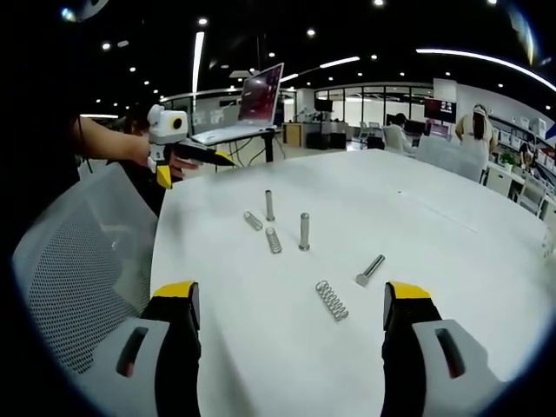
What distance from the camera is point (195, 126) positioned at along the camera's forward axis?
16.403ft

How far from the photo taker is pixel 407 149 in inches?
82.64

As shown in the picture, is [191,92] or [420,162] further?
[191,92]

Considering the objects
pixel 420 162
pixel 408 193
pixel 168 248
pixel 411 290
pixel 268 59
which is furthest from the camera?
pixel 268 59

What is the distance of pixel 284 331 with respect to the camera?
0.15 m

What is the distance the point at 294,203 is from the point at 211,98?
19.866 feet

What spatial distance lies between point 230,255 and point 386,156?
0.97 meters

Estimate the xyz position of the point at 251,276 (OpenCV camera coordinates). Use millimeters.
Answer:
(-44, 94, 222)

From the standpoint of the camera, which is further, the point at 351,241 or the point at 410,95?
the point at 410,95

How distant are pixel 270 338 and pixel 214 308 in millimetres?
73

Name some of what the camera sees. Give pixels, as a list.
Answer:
- mesh chair (69,261)

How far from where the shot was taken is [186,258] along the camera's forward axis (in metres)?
0.25

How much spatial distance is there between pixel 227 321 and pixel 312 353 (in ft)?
0.31

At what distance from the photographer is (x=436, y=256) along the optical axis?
217 millimetres

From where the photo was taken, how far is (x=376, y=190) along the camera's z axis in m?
0.47

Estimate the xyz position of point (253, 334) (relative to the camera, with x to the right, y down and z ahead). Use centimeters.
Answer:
(-3.3, 13.0, 14.8)

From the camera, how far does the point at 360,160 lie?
803mm

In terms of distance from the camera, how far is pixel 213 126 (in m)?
5.17
